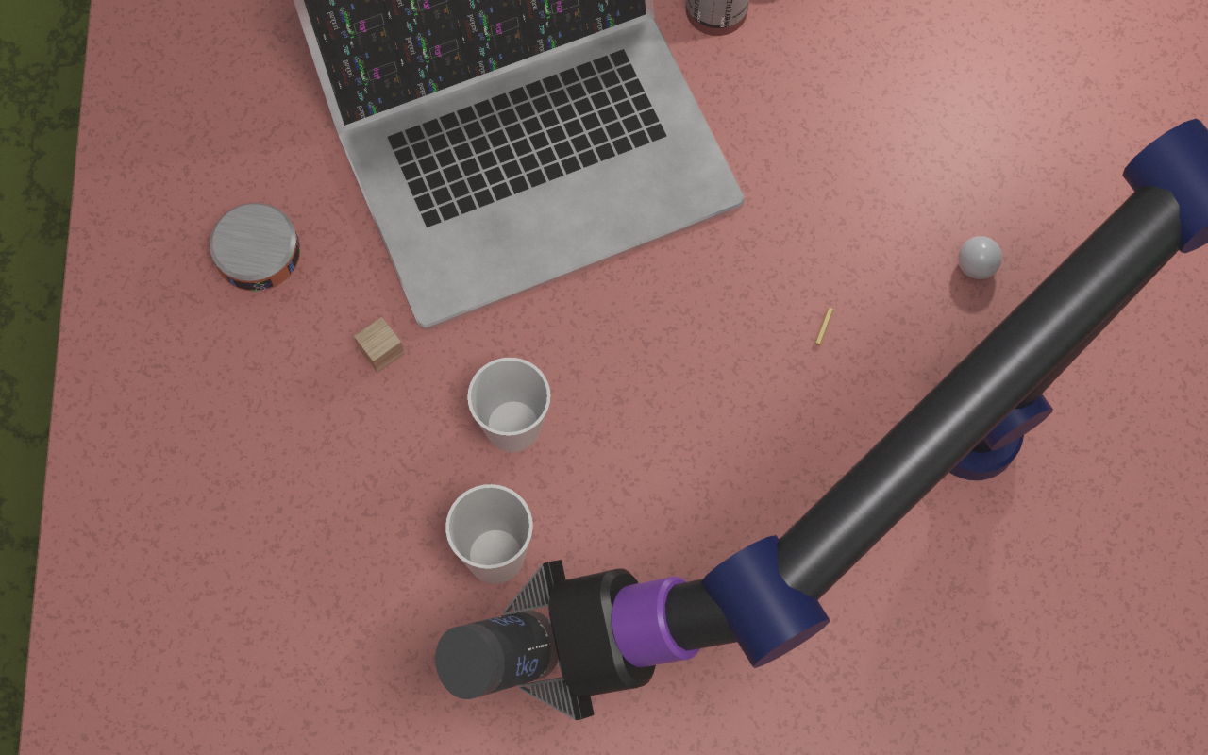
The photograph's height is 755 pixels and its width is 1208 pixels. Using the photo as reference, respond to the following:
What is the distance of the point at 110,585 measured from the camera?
62.23 inches

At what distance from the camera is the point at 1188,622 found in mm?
1574

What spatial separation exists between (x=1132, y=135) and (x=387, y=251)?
0.77m

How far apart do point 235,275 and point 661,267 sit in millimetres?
419

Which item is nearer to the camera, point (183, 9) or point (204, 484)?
point (204, 484)

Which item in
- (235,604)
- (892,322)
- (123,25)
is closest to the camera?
(235,604)

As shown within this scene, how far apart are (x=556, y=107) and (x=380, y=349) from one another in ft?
1.06

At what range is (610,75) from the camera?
69.18 inches

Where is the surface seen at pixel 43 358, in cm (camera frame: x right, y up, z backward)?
(-76.3, 2.6, -231.1)

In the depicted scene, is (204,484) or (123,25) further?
(123,25)

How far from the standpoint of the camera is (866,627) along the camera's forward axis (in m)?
1.57

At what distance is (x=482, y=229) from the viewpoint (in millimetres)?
1696

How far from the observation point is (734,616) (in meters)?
1.19

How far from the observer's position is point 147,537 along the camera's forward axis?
5.239 ft

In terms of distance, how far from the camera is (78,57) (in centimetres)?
247.4

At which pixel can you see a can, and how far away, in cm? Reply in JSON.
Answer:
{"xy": [255, 246], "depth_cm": 166.3}

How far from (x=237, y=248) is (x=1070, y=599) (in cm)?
86.5

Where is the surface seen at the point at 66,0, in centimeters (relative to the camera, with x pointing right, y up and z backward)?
(-79.5, 55.7, -250.8)
